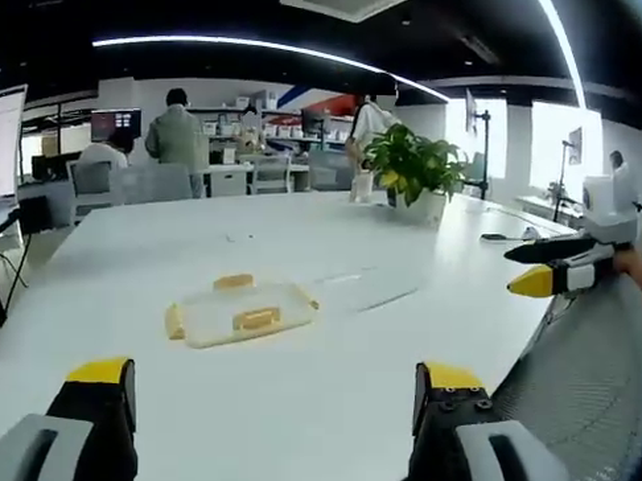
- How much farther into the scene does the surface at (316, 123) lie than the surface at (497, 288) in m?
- around 4.29m
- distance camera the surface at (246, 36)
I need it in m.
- around 3.54m
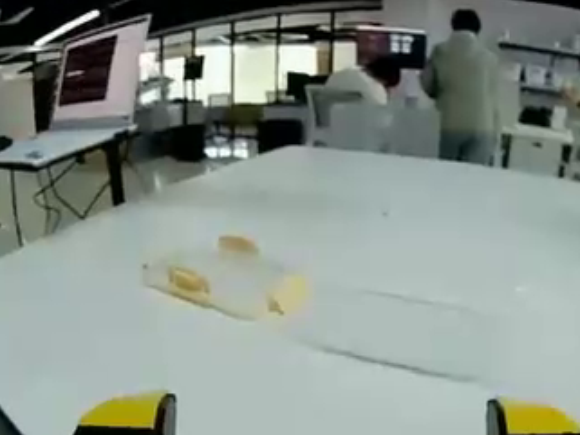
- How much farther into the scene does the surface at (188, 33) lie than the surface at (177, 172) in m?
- around 1.26m
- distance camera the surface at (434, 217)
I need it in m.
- around 0.63m
